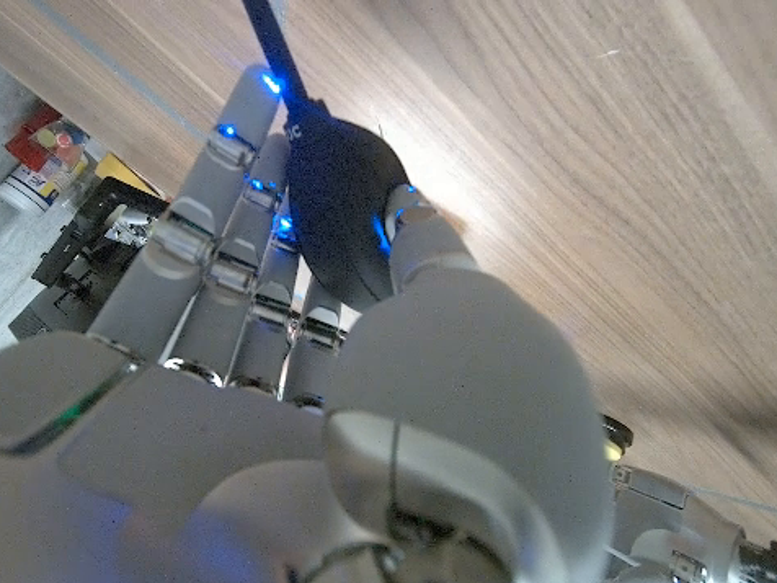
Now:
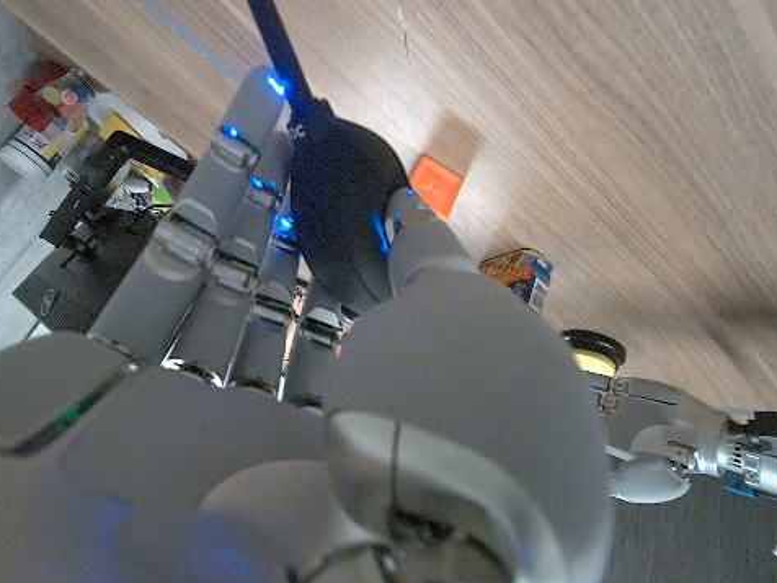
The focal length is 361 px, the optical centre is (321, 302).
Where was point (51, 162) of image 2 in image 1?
[48, 199]
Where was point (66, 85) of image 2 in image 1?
[61, 128]
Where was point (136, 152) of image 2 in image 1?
[125, 199]
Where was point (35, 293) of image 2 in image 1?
[29, 329]
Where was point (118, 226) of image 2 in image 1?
[113, 261]
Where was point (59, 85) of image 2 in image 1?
[54, 128]
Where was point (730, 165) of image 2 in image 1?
[744, 290]
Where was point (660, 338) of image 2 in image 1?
[670, 429]
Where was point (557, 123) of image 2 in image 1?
[547, 226]
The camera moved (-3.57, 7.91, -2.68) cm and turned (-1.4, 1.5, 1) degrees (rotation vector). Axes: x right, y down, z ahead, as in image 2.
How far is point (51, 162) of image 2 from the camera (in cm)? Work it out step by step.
In image 1: (48, 199)
Lens distortion: small, but non-square pixels can throw off triangulation
Estimated depth ~ 97.6 cm
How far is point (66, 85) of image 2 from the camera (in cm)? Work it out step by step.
In image 1: (61, 128)
Lens distortion: small, but non-square pixels can throw off triangulation
Estimated depth ~ 79.8 cm
